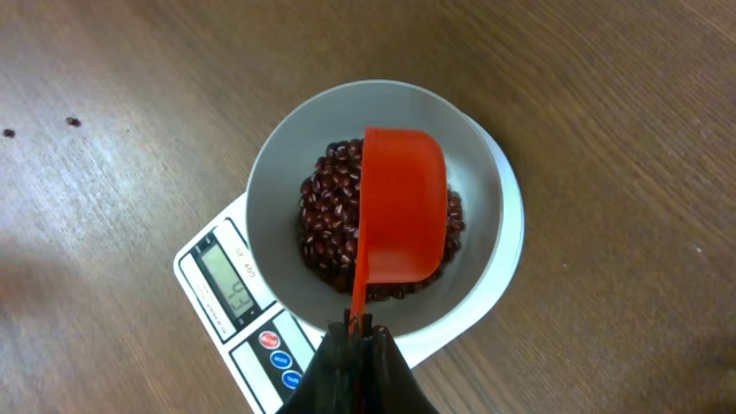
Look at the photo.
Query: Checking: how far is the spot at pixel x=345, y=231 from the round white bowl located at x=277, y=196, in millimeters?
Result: 41 millimeters
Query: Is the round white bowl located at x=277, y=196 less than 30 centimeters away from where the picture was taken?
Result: yes
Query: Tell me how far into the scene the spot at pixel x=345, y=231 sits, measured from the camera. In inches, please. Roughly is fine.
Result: 8 inches
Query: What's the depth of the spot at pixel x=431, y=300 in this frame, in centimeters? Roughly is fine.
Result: 18 centimeters
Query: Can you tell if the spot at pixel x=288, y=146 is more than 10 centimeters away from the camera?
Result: yes
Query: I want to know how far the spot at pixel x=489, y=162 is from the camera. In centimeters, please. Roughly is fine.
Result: 16 centimeters
